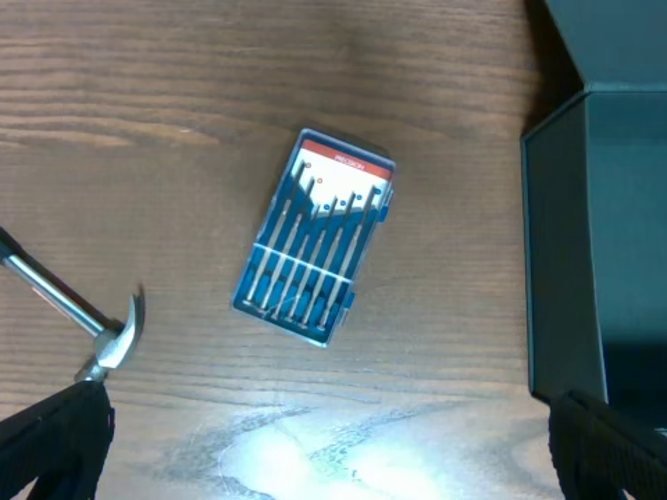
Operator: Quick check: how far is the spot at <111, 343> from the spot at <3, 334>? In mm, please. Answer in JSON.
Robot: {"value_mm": 80}
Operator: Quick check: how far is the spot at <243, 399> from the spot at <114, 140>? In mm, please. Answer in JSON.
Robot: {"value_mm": 200}
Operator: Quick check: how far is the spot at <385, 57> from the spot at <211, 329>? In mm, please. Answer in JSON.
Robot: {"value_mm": 227}
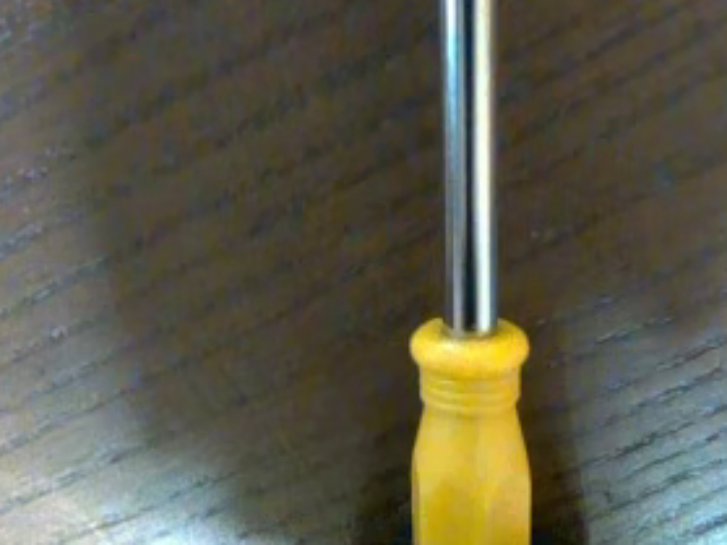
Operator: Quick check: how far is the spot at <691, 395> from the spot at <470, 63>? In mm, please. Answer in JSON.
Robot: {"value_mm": 40}
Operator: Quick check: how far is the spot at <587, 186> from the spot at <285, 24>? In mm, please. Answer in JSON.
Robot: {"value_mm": 31}
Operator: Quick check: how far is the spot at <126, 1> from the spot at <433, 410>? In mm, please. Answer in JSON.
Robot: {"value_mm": 46}
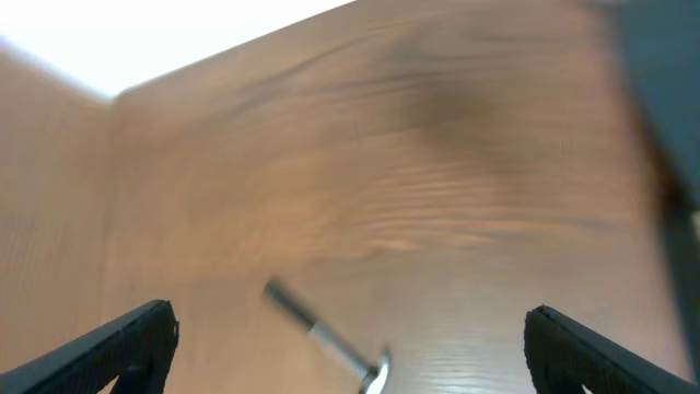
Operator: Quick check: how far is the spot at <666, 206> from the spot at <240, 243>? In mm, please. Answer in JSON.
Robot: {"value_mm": 473}
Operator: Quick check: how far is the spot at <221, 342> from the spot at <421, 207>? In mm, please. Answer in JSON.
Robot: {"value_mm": 313}
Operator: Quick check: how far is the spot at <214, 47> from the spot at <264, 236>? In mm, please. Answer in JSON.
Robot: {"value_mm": 325}
